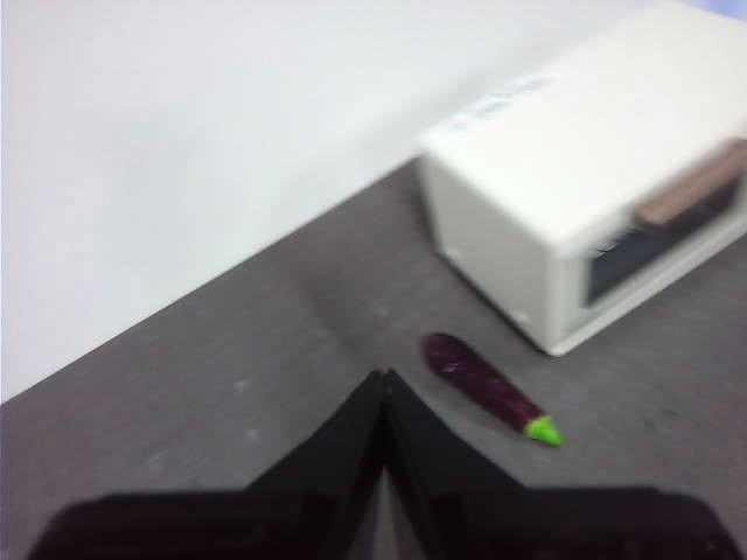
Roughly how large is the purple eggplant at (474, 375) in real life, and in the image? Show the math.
Physical size ≈ 17.4 cm
Opposite edges: (425, 339), (561, 441)
Size in pixels = √((561 − 425)² + (441 − 339)²) = 170 px
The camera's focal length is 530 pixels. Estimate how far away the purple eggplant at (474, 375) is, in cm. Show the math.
Distance from the camera = focal length × physical size ÷ size in pixels = 530 × 17.4 ÷ 170 = 54.2 cm
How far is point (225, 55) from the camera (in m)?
0.612
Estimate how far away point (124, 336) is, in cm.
75.0
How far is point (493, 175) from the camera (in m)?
0.485
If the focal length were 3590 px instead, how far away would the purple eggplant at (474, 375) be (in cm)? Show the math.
Distance from the camera = focal length × physical size ÷ size in pixels = 3590 × 17.4 ÷ 170 = 367.4 cm
